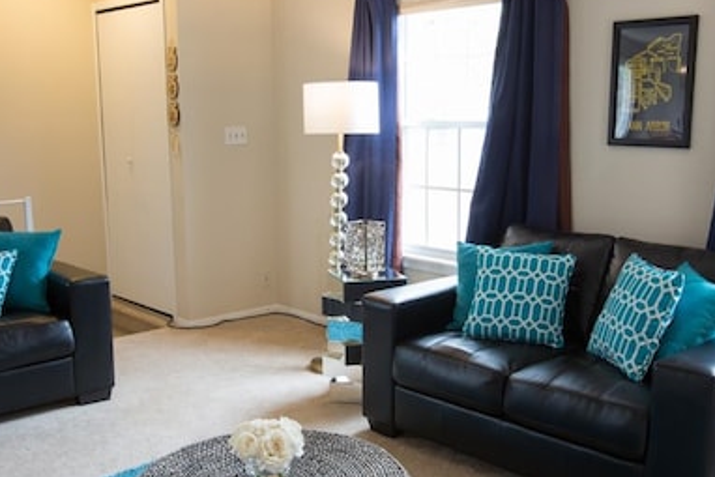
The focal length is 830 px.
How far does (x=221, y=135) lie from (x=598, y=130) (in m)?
2.51

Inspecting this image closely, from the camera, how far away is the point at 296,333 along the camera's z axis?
5095 mm

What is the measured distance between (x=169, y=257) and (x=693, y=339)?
350 cm

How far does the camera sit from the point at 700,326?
2.76 m

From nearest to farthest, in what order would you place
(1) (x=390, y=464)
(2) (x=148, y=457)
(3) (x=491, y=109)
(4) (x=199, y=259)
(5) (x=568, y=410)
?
(1) (x=390, y=464)
(5) (x=568, y=410)
(2) (x=148, y=457)
(3) (x=491, y=109)
(4) (x=199, y=259)

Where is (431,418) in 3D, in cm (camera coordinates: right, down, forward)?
(29, 71, 323)

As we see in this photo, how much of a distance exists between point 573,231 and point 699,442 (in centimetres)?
152

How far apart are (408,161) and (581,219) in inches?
50.0

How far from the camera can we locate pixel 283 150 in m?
5.47

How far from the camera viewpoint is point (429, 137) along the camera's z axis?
4618 mm

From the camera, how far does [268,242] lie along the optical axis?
5.59 m

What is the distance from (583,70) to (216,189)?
253 centimetres

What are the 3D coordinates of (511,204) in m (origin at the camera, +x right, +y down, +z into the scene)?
(0.73, -0.16, 3.90)

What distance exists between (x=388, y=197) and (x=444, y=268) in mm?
510

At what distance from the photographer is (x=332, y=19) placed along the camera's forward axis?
4.97 m

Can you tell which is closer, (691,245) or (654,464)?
(654,464)

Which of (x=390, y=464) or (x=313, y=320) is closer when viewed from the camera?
(x=390, y=464)

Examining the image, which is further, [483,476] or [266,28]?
[266,28]

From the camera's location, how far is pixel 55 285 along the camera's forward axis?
3.96 m

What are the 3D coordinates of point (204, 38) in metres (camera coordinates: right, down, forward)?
(-0.93, -1.22, 5.12)

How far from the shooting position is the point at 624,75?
3.53m

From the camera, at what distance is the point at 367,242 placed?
4259mm

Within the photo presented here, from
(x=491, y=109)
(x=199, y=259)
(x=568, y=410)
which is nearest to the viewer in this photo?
(x=568, y=410)
